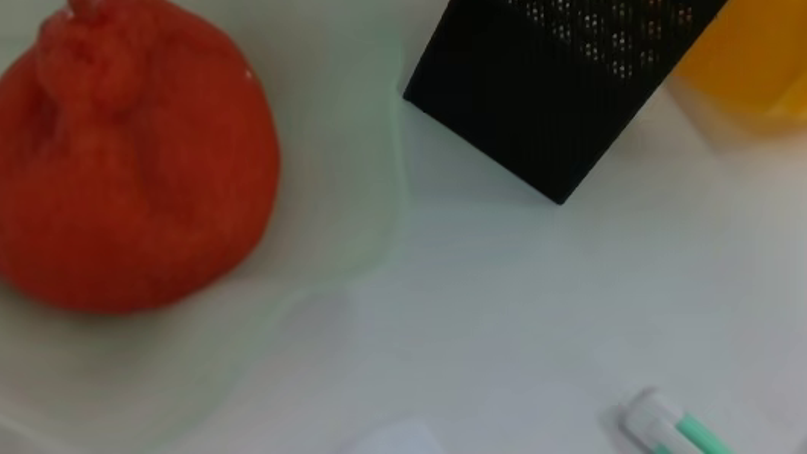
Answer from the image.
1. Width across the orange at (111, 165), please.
Somewhere near 8.0 cm.
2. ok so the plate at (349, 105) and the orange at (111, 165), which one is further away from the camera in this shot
The plate is farther.
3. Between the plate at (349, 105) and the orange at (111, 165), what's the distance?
Roughly 8.8 cm.
